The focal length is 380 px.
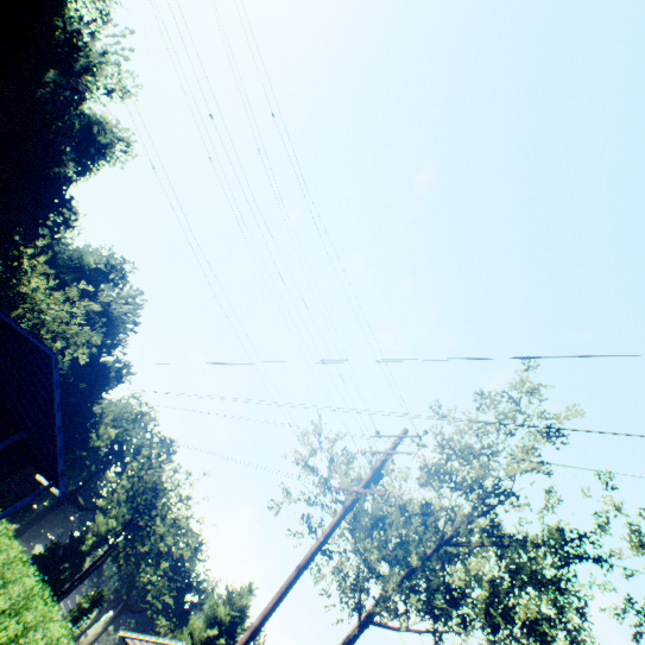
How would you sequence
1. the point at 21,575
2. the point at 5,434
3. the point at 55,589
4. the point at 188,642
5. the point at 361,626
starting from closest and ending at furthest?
the point at 361,626 < the point at 5,434 < the point at 21,575 < the point at 55,589 < the point at 188,642

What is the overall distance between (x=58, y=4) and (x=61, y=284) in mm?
40005

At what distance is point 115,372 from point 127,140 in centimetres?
4007

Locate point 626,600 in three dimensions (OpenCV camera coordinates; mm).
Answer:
(11768, 10750, 14772)

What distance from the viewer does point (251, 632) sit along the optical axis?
25.8 feet

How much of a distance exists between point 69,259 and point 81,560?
5572 centimetres

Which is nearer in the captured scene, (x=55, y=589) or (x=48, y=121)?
(x=48, y=121)

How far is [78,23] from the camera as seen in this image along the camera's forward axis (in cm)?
4227

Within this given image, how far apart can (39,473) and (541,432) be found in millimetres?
23776

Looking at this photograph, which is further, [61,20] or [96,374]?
[96,374]

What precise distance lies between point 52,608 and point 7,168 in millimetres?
42467

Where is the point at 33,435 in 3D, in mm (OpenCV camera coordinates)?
(-12013, 4697, 15784)

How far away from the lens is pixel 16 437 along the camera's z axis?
15.4 meters

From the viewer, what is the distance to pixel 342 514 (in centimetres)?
1014

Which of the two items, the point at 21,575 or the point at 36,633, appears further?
the point at 21,575

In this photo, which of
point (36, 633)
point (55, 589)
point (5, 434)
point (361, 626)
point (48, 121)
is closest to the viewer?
point (361, 626)

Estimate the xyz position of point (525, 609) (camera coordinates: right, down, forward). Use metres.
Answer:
(9.11, 12.88, 17.09)

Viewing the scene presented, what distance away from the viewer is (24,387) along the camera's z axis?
51.4 ft

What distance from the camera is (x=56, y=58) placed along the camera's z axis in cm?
4248

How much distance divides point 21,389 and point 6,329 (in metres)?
2.51

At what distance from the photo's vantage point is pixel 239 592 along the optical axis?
67080 mm

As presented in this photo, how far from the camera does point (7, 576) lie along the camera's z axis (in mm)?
21759

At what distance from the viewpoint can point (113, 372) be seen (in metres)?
68.0
